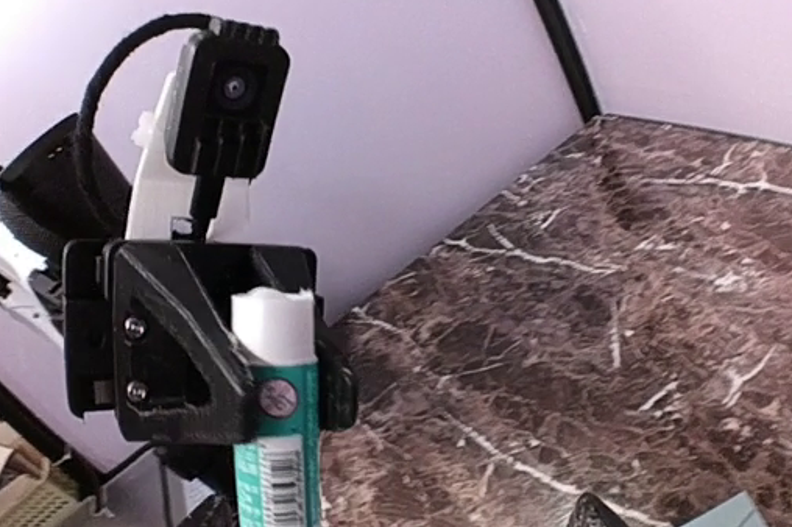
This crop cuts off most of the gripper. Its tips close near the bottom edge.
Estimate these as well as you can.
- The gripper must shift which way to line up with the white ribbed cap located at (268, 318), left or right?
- Left
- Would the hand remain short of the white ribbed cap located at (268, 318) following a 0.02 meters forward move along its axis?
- Yes
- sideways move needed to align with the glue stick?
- 0.030 meters left
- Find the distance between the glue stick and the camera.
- 0.122 meters
